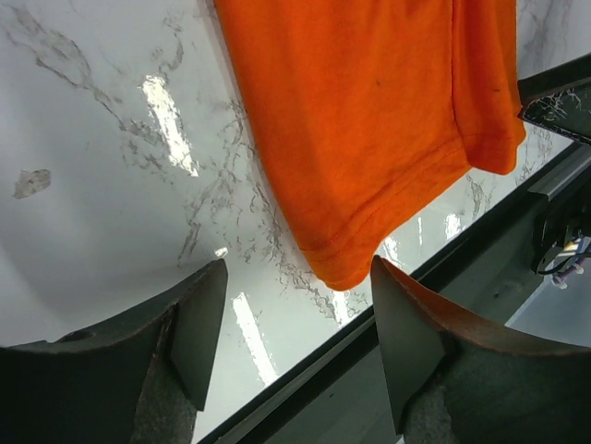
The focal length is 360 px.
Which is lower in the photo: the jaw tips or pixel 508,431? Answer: pixel 508,431
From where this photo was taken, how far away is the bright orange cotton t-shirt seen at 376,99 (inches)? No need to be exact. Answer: 7
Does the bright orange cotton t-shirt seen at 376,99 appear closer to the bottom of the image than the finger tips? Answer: no
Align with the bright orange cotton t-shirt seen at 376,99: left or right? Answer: right
